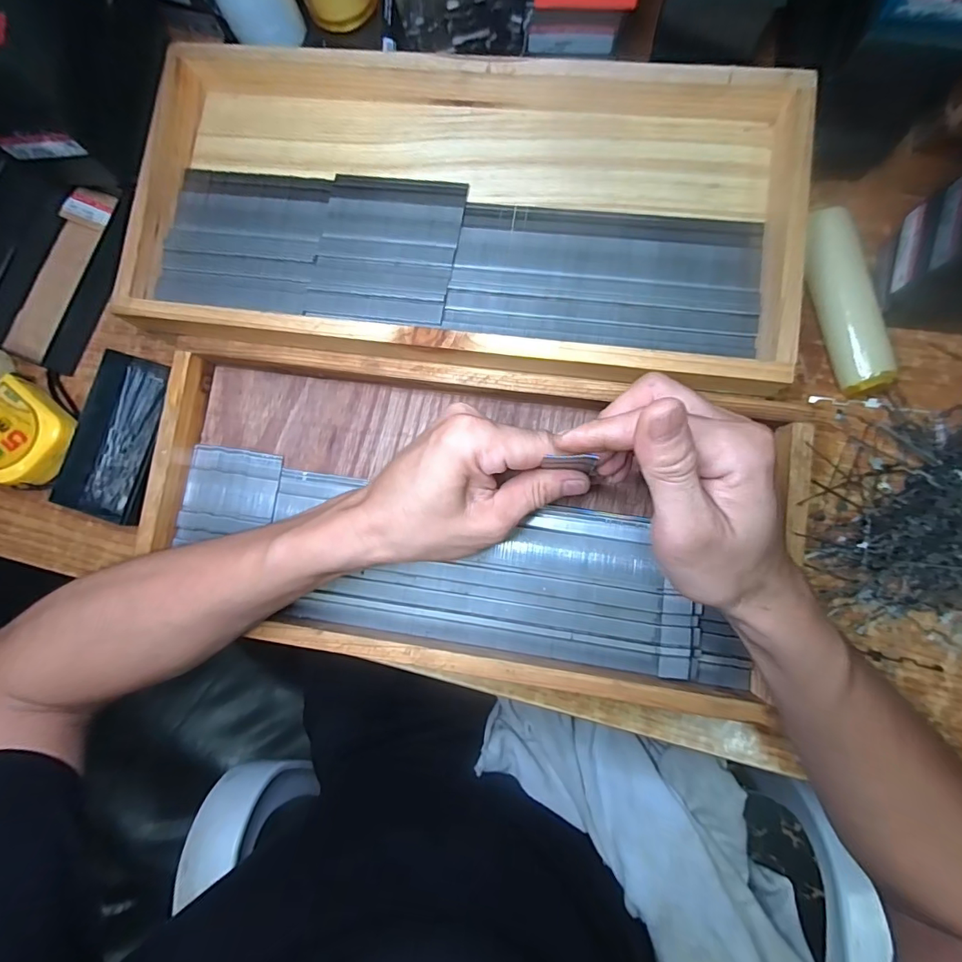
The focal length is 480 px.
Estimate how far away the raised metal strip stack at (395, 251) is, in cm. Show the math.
Edges: (318, 245), (455, 257)
Actual size: about 9.5 cm
Size in pixels = sqrt((455 - 318)^2 + (257 - 245)^2) = 138 px
Distance = focal length * actual size / size in pixels = 480 * 9.5 / 138 = 33.0 cm
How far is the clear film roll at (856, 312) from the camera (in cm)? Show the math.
Edges: (816, 209), (871, 391)
Actual size: about 12.8 cm
Size in pixels = sqrt((871 - 816)^2 + (391 - 209)^2) = 190 px
Distance = focal length * actual size / size in pixels = 480 * 12.8 / 190 = 32.3 cm
